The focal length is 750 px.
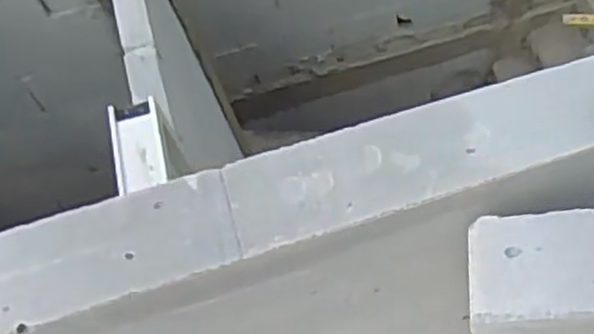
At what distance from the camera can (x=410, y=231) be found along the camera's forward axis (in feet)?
2.194

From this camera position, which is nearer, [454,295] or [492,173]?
[492,173]

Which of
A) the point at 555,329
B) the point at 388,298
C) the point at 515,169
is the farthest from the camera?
the point at 388,298

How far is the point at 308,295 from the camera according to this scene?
72.1cm

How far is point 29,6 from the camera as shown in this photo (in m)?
2.761

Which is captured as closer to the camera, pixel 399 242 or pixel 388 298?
pixel 399 242

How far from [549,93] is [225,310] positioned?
35.7 cm

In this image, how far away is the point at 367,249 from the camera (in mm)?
678

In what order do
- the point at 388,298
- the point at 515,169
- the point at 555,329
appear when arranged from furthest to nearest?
the point at 388,298 > the point at 515,169 > the point at 555,329

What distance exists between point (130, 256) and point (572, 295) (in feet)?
1.193

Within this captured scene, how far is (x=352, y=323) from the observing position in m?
0.809

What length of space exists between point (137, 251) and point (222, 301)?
85 millimetres

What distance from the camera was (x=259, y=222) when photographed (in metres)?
0.649

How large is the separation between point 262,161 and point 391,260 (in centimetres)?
15.3

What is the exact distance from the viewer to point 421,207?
0.636 m

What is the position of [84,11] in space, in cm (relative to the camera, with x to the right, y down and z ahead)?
(-70.1, -52.8, 282.7)

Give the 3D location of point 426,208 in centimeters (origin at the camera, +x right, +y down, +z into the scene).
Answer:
(11.2, 3.6, 63.9)

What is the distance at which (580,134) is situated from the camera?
2.067 ft

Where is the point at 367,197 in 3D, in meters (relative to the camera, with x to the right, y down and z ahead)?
(0.061, 0.027, 0.644)

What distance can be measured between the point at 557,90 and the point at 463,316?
33.1 centimetres

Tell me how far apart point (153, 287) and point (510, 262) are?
0.955ft

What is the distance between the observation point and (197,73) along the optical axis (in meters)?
2.807

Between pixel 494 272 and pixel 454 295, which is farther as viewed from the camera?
pixel 454 295
